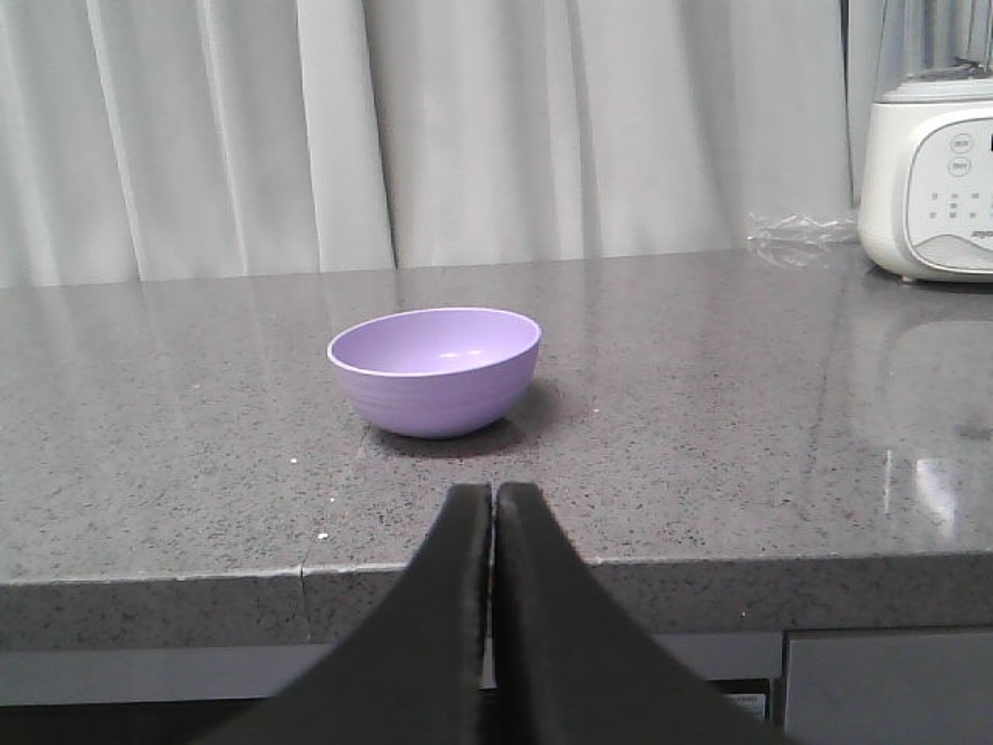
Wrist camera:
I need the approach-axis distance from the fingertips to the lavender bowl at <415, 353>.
39.3 centimetres.
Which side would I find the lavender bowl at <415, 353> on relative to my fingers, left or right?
Left.
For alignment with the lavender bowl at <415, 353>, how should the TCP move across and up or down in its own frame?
5.0 centimetres to the left, 12.2 centimetres down.
